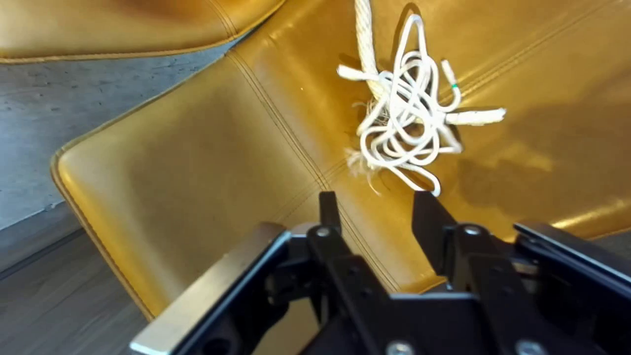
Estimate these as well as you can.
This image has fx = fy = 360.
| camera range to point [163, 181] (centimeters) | 36.0 |
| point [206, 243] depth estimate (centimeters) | 37.3 |
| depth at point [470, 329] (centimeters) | 8.5 |
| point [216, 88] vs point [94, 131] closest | point [94, 131] |
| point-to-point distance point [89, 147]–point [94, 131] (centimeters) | 1.9 |
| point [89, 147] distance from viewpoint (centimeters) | 31.9 |
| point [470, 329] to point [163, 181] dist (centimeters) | 33.5 |
